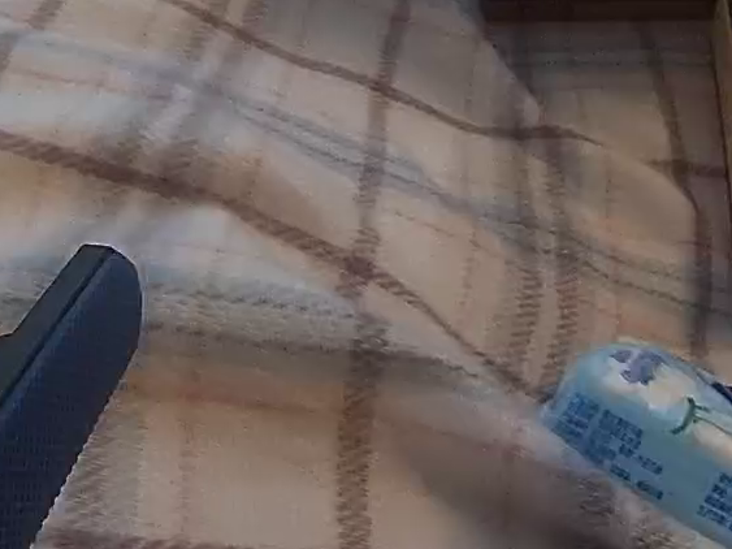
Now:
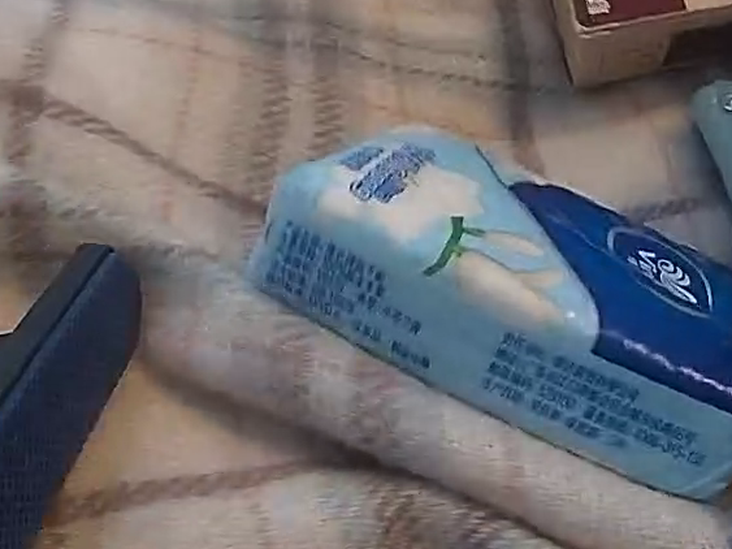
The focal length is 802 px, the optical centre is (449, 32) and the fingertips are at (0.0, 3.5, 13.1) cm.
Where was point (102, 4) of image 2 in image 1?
[400, 191]
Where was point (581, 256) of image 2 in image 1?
out of view
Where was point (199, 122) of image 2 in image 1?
[475, 304]
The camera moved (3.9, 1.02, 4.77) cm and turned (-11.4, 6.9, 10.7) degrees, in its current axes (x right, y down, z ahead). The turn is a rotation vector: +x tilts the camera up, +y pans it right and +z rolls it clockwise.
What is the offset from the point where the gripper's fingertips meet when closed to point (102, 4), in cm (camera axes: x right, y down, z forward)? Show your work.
In image 1: (400, 191)
Lens distortion: too large to triangulate
Depth ≈ 15.7 cm
Right of the camera ≈ -7.3 cm
Down from the camera ≈ -0.6 cm
From the fingertips = (right, down, depth) − fingertips = (-7.3, -0.6, 15.7) − (0.0, 3.5, 13.1) = (-7.3, -4.1, 2.6) cm
Is that point where the fingertips would close? no
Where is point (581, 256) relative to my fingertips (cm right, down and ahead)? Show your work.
In image 1: out of view, so can't triangulate
Depth ≈ 10.4 cm
Right of the camera = (x − centre x) × depth ÷ focal length = (581 − 449) × 10.4 ÷ 802 = 1.7 cm
Down from the camera = (y − centre y) × depth ÷ focal length = (256 − 32) × 10.4 ÷ 802 = 2.9 cm
From the fingertips = (right, down, depth) − fingertips = (1.7, 2.9, 10.4) − (0.0, 3.5, 13.1) = (1.7, -0.6, -2.7) cm
Is that point where the fingertips would close? maybe
